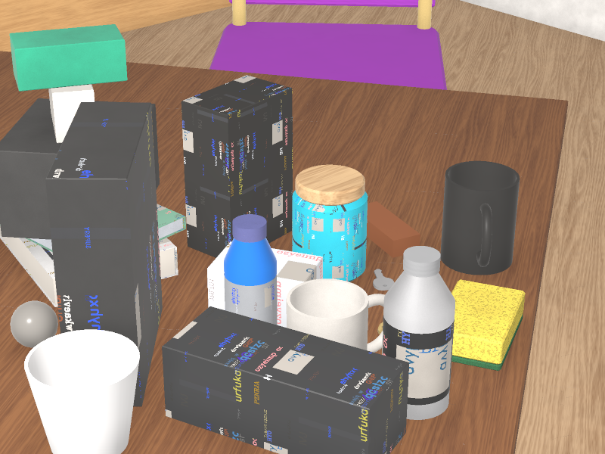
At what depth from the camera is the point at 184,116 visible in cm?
124.8

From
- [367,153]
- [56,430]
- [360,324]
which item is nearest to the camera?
[56,430]

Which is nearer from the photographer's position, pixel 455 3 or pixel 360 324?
pixel 360 324

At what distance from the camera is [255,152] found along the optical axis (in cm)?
126.0

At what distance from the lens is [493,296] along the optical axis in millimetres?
1164

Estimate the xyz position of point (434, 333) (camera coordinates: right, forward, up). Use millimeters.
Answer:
(107, 1002, -86)

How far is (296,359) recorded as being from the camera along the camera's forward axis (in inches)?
39.02

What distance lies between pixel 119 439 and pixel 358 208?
35.6 cm

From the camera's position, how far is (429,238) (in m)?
1.34

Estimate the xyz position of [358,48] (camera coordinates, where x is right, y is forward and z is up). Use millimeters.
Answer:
(110, 2416, 349)

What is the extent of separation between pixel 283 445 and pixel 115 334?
0.536 ft

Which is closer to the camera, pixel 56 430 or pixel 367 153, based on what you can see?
pixel 56 430

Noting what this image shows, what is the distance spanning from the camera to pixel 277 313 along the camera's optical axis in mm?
1165

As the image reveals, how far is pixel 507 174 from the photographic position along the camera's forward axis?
1.27 m

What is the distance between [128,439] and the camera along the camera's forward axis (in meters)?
1.01

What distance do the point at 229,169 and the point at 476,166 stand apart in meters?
0.26

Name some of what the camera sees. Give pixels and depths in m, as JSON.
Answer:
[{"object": "mug", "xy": [479, 217], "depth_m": 1.234}]

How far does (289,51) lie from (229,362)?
4.844ft
